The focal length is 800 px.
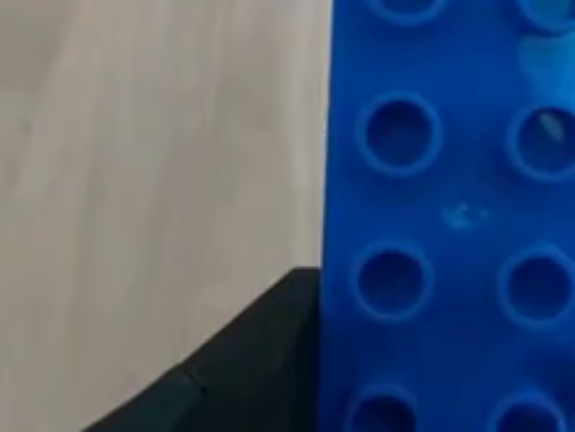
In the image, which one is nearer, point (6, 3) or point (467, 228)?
point (467, 228)

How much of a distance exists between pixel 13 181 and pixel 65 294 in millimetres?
33

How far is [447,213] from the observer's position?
0.090 metres

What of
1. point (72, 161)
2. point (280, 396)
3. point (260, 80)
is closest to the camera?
point (280, 396)

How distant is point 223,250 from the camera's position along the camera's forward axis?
0.681 ft

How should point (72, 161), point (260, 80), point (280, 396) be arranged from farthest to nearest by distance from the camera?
point (260, 80) > point (72, 161) > point (280, 396)

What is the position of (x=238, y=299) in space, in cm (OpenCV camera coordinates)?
(-1.2, 2.0, 20.2)

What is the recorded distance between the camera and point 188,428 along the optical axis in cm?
6.5

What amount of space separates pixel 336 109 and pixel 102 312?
120 mm

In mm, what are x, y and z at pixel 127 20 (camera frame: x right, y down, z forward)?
(-46, -57, 235)

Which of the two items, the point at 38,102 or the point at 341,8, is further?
the point at 38,102

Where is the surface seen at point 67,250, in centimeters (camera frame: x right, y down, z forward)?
(-5.3, 0.8, 20.0)

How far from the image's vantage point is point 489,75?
0.087 metres

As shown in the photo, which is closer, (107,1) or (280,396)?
(280,396)

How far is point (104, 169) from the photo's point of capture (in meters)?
0.212

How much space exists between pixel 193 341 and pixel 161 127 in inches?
2.39

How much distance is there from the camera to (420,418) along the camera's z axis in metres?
0.091

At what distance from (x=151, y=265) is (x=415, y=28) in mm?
128

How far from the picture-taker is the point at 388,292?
0.093 metres

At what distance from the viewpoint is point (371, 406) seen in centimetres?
9.5

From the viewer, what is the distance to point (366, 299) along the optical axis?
93 mm

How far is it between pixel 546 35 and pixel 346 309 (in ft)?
0.126

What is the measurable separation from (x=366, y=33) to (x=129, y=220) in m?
0.128
